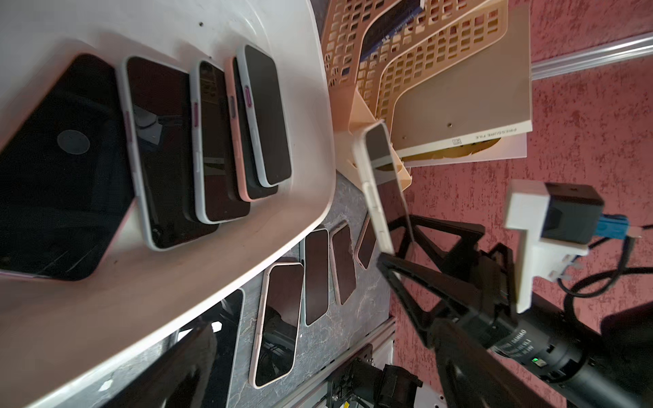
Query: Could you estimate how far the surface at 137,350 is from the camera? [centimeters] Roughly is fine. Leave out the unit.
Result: 14
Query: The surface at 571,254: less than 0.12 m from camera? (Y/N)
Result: N
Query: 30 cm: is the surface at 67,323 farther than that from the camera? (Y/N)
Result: N
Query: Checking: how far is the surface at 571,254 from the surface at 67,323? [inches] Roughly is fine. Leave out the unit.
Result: 14
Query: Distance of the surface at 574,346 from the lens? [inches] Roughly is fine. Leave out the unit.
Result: 7
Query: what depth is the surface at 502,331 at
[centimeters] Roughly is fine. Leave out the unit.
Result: 17
